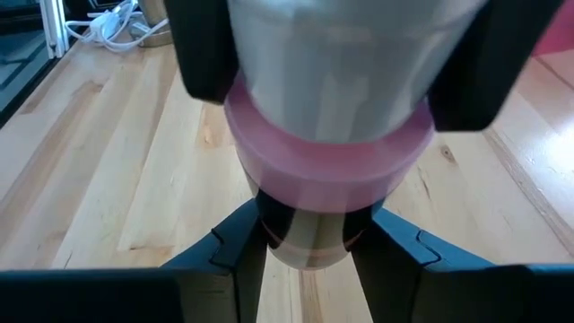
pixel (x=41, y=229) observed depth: 22.9 cm
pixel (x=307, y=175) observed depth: 5.1 cm
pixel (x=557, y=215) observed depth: 19.2 cm
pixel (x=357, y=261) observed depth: 9.4 cm
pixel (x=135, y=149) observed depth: 27.7 cm
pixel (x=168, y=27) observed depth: 40.3 cm
